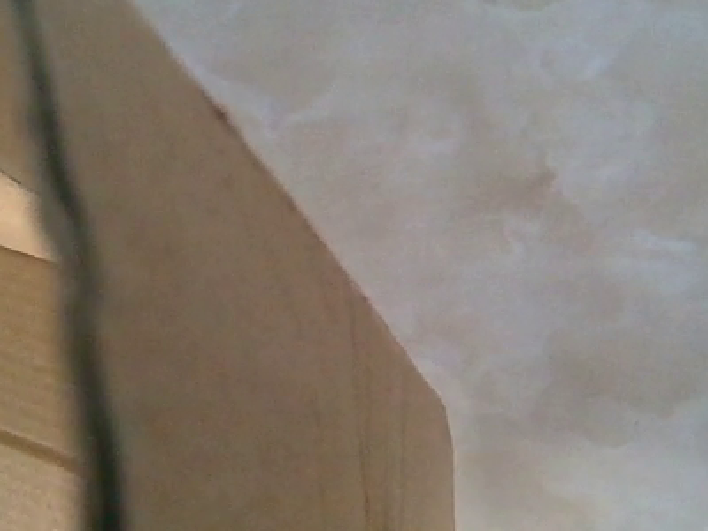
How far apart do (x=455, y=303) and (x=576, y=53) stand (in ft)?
0.223

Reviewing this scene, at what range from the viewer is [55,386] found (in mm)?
193

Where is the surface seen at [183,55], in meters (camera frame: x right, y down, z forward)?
(-0.049, -0.061, 0.207)

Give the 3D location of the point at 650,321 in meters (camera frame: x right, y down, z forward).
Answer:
(0.068, 0.013, 0.156)

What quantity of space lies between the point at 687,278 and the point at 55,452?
0.169 meters

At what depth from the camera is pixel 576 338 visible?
0.160m

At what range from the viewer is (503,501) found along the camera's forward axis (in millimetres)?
158

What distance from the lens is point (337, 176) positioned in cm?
18.5

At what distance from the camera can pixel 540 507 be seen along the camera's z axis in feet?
0.511

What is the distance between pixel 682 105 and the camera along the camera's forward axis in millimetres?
162

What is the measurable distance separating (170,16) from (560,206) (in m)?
0.126

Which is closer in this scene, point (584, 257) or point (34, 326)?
point (584, 257)

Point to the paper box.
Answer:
[252, 406]

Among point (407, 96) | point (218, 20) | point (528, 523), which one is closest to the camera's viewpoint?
point (528, 523)

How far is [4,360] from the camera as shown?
198 mm

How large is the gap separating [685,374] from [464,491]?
0.187 feet

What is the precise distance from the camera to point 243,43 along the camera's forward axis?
201mm

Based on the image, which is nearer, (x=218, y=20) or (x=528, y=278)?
(x=528, y=278)
